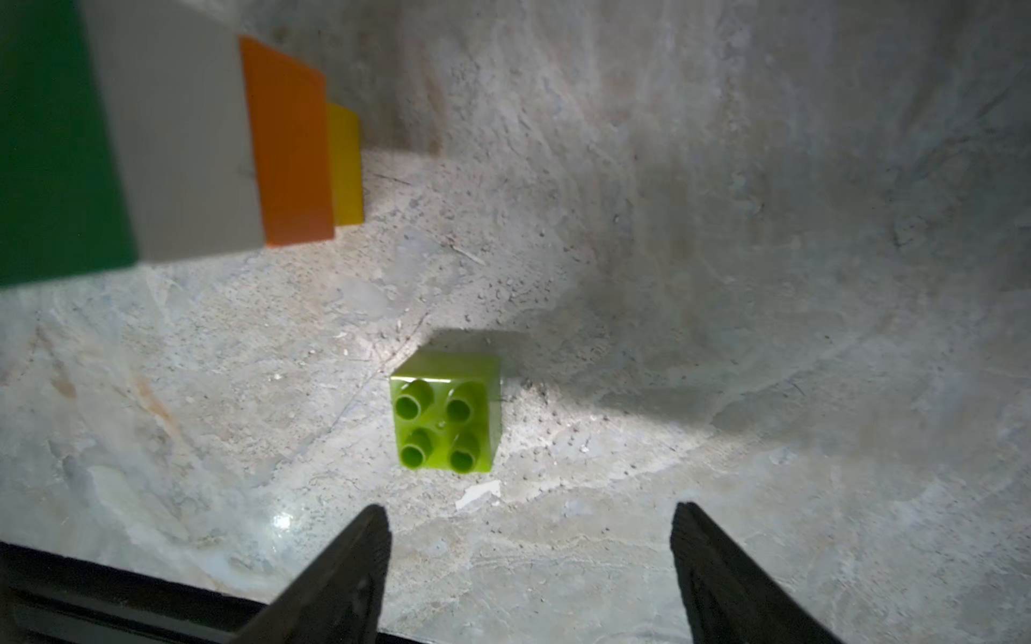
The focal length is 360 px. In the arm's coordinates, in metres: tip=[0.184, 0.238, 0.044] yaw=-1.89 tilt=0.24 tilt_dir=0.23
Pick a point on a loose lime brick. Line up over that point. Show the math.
Loose lime brick: pixel (446, 415)
Spot straight below the gripper: (541, 434)
Gap right in the picture ≈ -0.027 m
Gap up in the picture ≈ 0.017 m
Picture right, in the arm's axes = (cos(yaw), sin(yaw)) = (cos(-1.89), sin(-1.89)) = (-0.314, -0.949)
Picture up, in the arm's axes = (-sin(yaw), cos(yaw)) = (0.949, -0.314)
Move = gap right · picture right + gap up · picture up = -0.027 · (-0.314, -0.949) + 0.017 · (0.949, -0.314) = (0.025, 0.020) m
Target = tip + move = (0.184, 0.238) + (0.025, 0.020) = (0.209, 0.258) m
Length of the move = √(0.025² + 0.020²) = 0.032 m
Lined up to begin with (within 0.02 m)? 0.032 ≥ 0.02, so no
